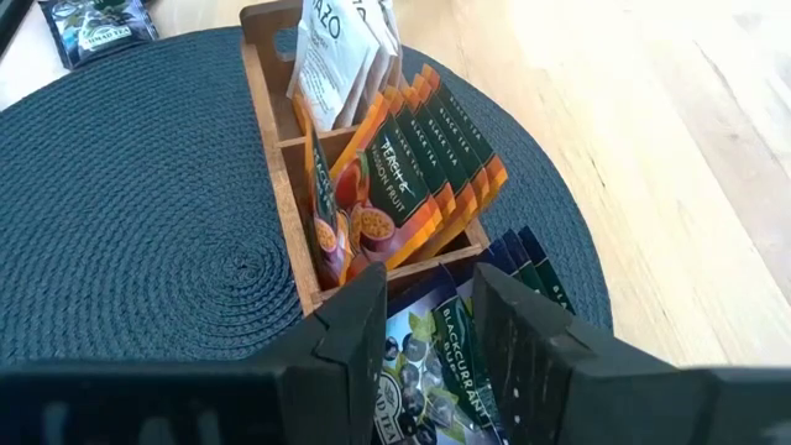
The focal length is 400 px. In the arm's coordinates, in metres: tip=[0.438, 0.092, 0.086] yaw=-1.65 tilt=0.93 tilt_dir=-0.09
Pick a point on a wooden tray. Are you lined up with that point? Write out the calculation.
Wooden tray: at (270, 63)
Where the gripper would land if lowered straight down: (424, 342)
Offset right in the picture ≈ -0.079 m
Offset up in the picture ≈ 0.145 m
Picture right, in the arm's axes = (cos(yaw), sin(yaw)) = (cos(-1.65), sin(-1.65)) = (-0.079, -0.997)
Picture up, in the arm's axes = (-sin(yaw), cos(yaw)) = (0.997, -0.079)
Move = offset right × picture right + offset up × picture up = -0.079 × (-0.079, -0.997) + 0.145 × (0.997, -0.079) = (0.151, 0.067) m
New position = tip + move = (0.438, 0.092) + (0.151, 0.067) = (0.589, 0.159) m
Distance to move = √(0.151² + 0.067²) = 0.165 m
Lined up (within 0.02 m)? 0.165 ≥ 0.02, so no
